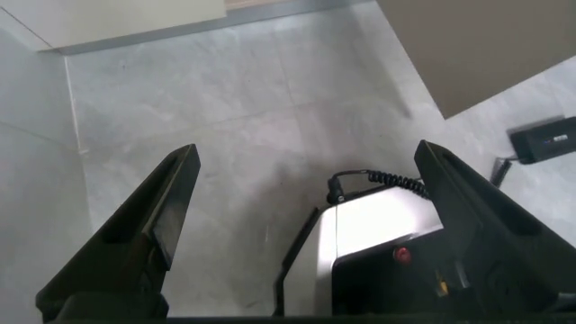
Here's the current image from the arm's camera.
From this vantage point, how far off is the spot at pixel (410, 138)? No need to be exact.

79cm from the camera.

What's the extra depth of the spot at pixel (548, 199) beyond the spot at pixel (413, 305)? No need to be exact.

It's 35cm deeper.

Please report the distance between the lens and the spot at pixel (123, 130). No need to be exact.

Roughly 71cm from the viewpoint.

